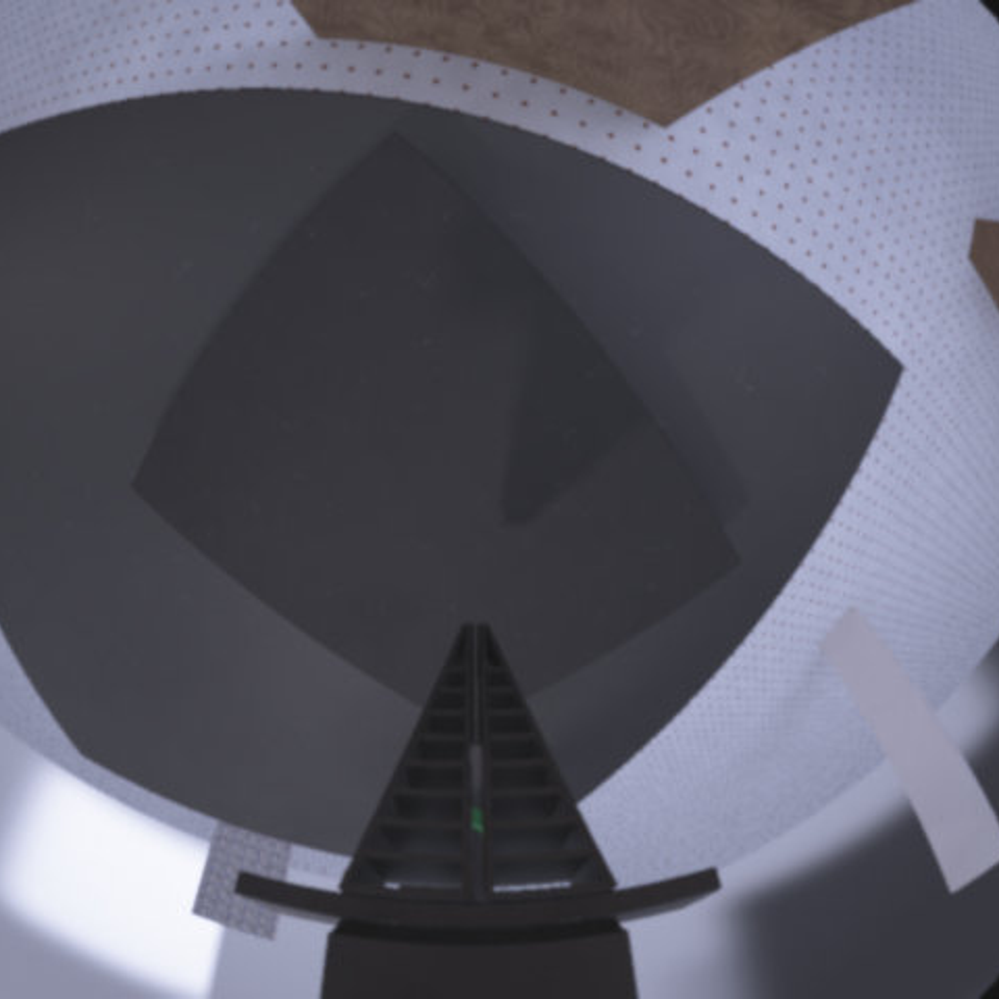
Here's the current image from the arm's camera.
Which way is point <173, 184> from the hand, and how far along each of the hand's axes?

12.2 cm to the left, 16.4 cm up, 6.3 cm forward

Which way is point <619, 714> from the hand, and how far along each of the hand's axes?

9.9 cm to the right, 15.3 cm down, 6.4 cm forward

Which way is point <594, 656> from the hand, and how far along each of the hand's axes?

5.7 cm to the right, 5.5 cm down, 3.7 cm forward

